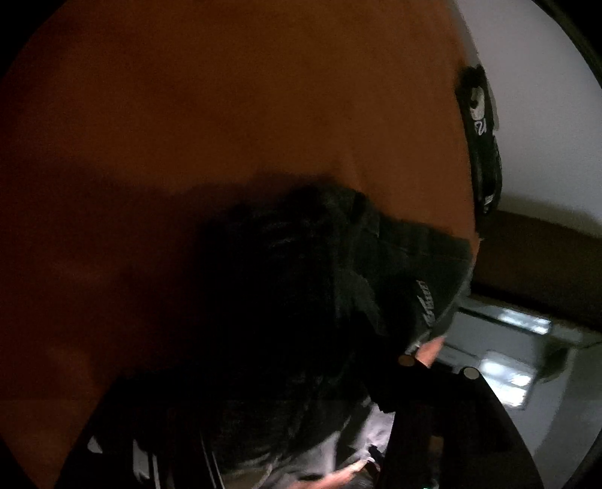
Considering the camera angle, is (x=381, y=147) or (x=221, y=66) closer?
(x=221, y=66)

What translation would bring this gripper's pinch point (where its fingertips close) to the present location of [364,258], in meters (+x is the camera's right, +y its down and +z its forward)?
(0.042, -0.032, 0.014)

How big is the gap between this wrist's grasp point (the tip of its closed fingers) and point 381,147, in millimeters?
125

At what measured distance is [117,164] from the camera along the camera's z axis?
54 mm

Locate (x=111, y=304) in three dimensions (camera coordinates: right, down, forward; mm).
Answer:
(-71, 19, 64)

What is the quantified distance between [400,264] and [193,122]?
0.168 metres

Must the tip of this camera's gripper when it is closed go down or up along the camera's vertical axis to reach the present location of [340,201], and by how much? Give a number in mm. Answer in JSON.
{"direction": "up", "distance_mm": 63}

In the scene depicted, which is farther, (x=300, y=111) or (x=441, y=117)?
(x=441, y=117)

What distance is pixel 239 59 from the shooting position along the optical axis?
0.069m

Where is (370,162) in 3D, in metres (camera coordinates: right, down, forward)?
(0.046, -0.060, 0.138)

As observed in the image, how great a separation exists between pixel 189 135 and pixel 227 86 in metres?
0.026

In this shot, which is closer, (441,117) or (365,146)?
(365,146)

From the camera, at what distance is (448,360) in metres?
2.304

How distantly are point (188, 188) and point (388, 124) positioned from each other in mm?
149

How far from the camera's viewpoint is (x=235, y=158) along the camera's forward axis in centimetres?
8.2

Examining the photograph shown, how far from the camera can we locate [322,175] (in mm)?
114

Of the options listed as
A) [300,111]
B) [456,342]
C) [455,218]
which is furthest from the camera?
[456,342]

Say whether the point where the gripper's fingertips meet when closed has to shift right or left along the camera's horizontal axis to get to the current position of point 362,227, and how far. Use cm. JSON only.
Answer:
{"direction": "right", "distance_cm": 3.7}

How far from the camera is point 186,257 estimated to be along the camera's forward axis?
0.265 ft

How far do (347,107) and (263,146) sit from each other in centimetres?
6.6

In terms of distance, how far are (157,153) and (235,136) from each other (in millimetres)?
31

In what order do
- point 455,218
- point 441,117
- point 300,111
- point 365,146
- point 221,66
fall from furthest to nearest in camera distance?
1. point 455,218
2. point 441,117
3. point 365,146
4. point 300,111
5. point 221,66

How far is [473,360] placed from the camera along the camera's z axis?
208.6 cm

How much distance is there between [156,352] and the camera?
7.9cm

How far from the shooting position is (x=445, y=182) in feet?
0.867

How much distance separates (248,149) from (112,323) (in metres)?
0.089

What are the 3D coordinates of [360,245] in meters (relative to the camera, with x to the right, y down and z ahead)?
(0.037, -0.005, 0.137)
